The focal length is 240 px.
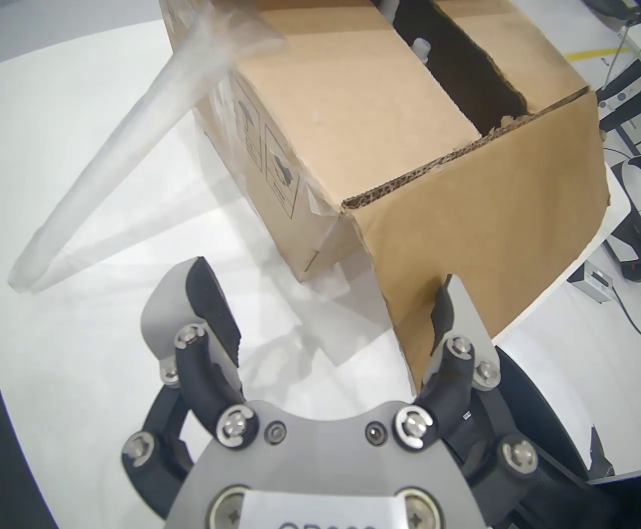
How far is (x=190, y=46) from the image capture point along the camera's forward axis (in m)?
0.11

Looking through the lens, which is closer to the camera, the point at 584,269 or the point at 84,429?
the point at 84,429

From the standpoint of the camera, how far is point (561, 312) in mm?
993

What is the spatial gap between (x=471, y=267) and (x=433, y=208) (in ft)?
0.16

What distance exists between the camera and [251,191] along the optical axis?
22.0 cm

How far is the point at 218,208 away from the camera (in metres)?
0.26

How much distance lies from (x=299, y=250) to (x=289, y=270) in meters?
0.07

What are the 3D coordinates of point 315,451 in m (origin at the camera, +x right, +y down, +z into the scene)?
(-0.002, 0.044, 0.055)

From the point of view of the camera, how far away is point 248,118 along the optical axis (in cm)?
13.3

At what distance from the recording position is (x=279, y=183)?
0.14m

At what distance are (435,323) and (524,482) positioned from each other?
62 mm

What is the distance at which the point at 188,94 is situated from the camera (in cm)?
12.0

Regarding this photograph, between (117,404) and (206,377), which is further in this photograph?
(117,404)

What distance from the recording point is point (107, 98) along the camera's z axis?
0.850 feet

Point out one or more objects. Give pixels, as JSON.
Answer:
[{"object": "clear plastic strip", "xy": [132, 150]}]

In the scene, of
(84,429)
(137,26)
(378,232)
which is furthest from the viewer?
(137,26)

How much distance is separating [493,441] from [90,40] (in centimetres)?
53.7

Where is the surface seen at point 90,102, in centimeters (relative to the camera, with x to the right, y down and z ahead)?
(-27.4, -18.8, 25.4)
